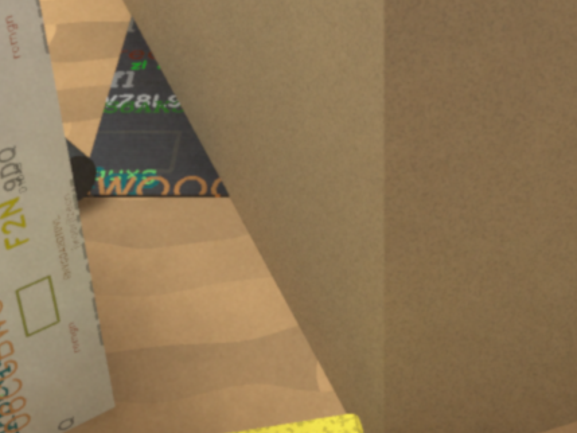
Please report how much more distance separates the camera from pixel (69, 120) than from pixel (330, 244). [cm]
19.7 centimetres
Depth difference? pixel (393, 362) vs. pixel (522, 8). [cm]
6.7 centimetres
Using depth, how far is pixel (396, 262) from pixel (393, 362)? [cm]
4.3 centimetres
